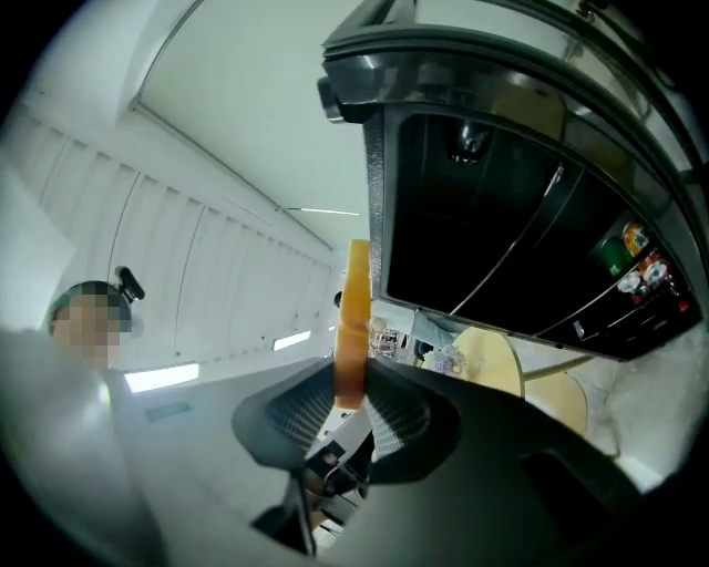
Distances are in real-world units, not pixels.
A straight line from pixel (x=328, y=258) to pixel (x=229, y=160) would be 2.72 m long.
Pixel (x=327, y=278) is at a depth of 4.31 m.
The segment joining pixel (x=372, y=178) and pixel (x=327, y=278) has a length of 4.20 m.
